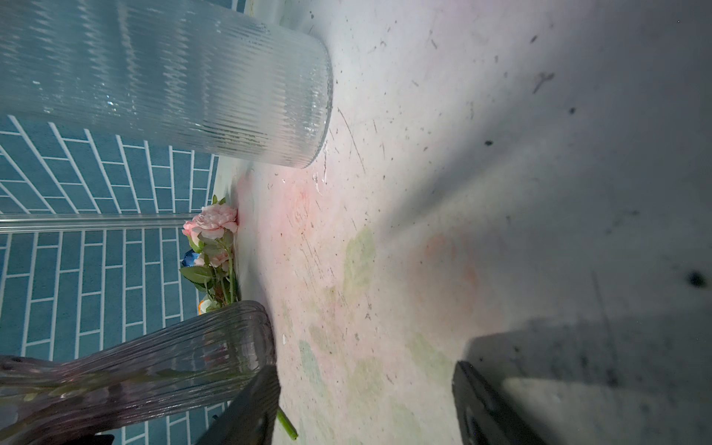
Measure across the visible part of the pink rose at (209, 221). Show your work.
Actual span ≈ 5.4 cm
Edges: (205, 206), (214, 238)
Apparent span = sqrt((214 - 205)^2 + (238 - 206)^2) = 33 px
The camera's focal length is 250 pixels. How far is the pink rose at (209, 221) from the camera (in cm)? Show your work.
Depth = focal length * actual span / apparent span = 250 * 5.4 / 33 = 40.9 cm
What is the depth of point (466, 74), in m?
0.093
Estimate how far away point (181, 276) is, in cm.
76.5
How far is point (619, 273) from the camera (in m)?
0.063
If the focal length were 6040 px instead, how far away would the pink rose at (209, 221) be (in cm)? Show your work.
Depth = focal length * actual span / apparent span = 6040 * 5.4 / 33 = 988.4 cm
